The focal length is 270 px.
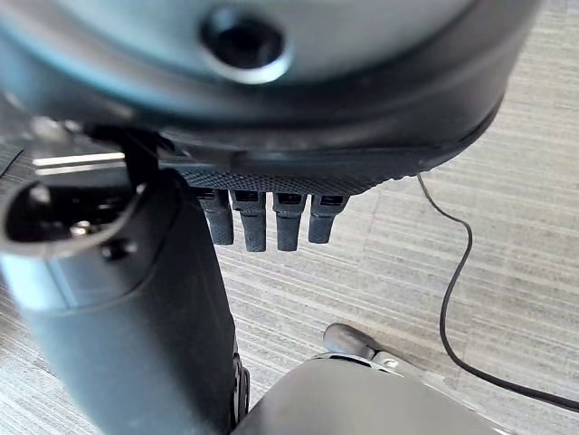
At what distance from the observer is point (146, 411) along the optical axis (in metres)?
0.060

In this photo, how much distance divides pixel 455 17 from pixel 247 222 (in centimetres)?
11.1

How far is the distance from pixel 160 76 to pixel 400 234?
0.624 metres

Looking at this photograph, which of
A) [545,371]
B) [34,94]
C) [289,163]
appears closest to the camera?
[34,94]

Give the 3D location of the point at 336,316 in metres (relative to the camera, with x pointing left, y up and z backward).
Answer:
(-0.106, -0.201, -0.612)

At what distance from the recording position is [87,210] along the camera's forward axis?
0.050 metres

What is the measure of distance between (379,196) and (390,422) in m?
0.577

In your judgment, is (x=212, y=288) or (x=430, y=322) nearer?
(x=212, y=288)

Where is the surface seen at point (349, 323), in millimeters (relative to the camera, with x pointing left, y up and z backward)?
(-134, -212, -603)

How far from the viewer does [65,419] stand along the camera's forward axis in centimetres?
75.3

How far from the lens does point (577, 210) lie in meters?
0.538

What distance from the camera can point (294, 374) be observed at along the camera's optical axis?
126mm

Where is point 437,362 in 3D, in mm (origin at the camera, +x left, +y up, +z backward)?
(-301, -275, -554)

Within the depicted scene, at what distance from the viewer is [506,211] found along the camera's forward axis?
0.571m

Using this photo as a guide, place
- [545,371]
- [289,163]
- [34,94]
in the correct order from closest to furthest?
[34,94], [289,163], [545,371]

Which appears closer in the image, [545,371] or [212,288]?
[212,288]

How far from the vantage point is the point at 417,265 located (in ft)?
1.936

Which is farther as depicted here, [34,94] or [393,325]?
[393,325]

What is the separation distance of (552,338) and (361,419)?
0.639m

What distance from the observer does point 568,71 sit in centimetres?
60.0

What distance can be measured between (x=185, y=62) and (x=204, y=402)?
0.072m

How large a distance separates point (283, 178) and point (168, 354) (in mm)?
51

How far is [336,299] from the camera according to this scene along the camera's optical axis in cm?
61.8
